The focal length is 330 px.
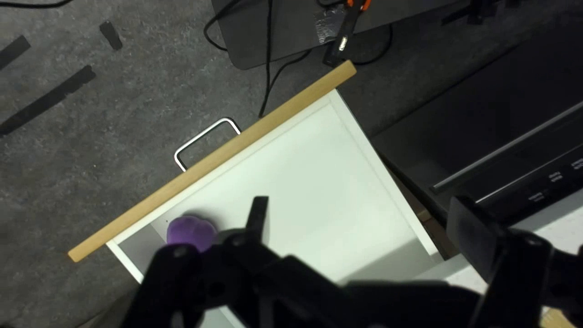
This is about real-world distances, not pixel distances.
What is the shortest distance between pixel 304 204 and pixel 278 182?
55mm

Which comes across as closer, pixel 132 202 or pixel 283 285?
pixel 283 285

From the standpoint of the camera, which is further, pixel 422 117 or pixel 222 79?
pixel 222 79

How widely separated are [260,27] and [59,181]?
4.044 ft

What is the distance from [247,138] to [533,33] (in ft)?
3.73

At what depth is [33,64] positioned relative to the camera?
1190mm

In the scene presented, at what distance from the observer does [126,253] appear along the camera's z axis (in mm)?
487

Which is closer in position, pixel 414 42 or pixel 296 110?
pixel 296 110

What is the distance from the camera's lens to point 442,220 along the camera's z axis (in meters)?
0.49

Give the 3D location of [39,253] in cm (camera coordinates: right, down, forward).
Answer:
(-105.1, 36.9, 139.0)

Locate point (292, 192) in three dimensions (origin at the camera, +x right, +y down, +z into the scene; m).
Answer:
(0.000, 0.044, 0.526)

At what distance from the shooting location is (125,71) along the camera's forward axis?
3.879 ft

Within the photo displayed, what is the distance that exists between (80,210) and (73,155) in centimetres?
22.6

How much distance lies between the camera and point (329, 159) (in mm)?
509

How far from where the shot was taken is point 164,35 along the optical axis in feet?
3.76

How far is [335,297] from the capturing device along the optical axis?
3.20 inches

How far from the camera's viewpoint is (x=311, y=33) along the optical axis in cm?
46.1

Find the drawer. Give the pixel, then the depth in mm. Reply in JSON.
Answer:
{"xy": [314, 177], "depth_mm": 518}
